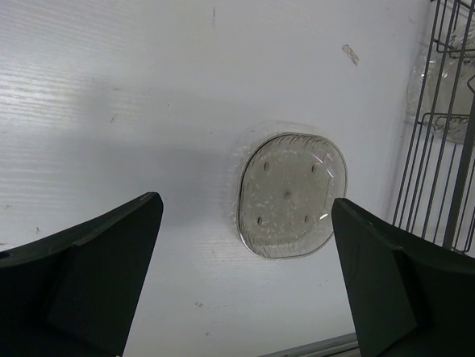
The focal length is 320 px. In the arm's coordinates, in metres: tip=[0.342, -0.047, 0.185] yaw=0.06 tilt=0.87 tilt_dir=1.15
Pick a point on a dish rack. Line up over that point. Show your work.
Dish rack: pixel (456, 199)
Where the gripper would land: (167, 161)
Gap right in the picture: about 0.288 m
Gap up in the picture: about -0.046 m
Picture right, in the arm's axes = (cos(yaw), sin(yaw)) = (cos(0.06), sin(0.06)) = (0.998, 0.060)
Picture up, in the arm's axes = (-sin(yaw), cos(yaw)) = (-0.060, 0.998)
Move = gap right * picture right + gap up * picture up = 0.288 * (0.998, 0.060) + (-0.046) * (-0.060, 0.998) = (0.290, -0.029) m
Target = tip + move = (0.342, -0.047) + (0.290, -0.029) = (0.632, -0.076) m
Length of the move = sqrt(0.290^2 + (-0.029)^2) = 0.291 m
Lined up already (within 0.02 m)? 0.291 >= 0.02, so no
